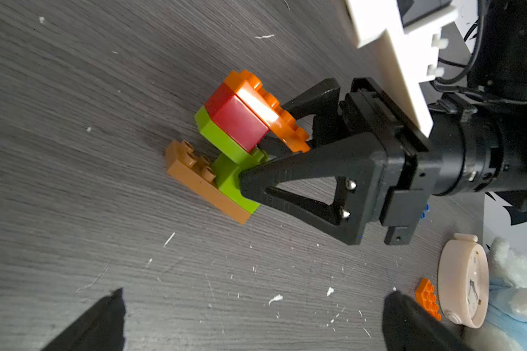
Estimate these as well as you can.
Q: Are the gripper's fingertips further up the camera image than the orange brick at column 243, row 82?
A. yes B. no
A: B
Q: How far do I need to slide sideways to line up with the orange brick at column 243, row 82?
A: Left 0.2cm
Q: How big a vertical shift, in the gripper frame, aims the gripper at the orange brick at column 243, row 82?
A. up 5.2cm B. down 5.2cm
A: A
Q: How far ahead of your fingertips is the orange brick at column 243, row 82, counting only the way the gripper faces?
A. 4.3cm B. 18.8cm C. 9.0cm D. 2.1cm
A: C
